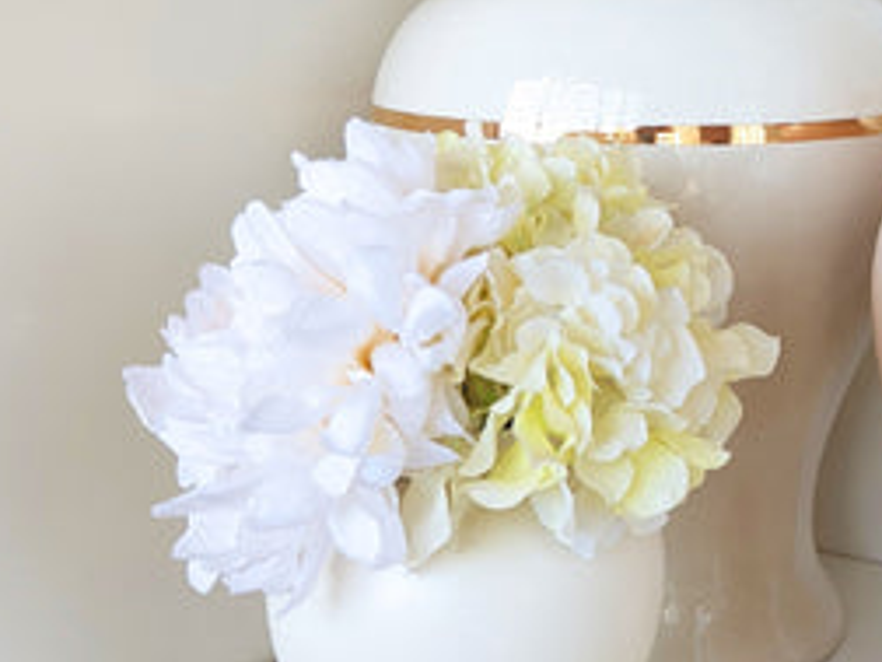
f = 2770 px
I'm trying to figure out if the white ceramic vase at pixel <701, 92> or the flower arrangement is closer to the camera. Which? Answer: the flower arrangement
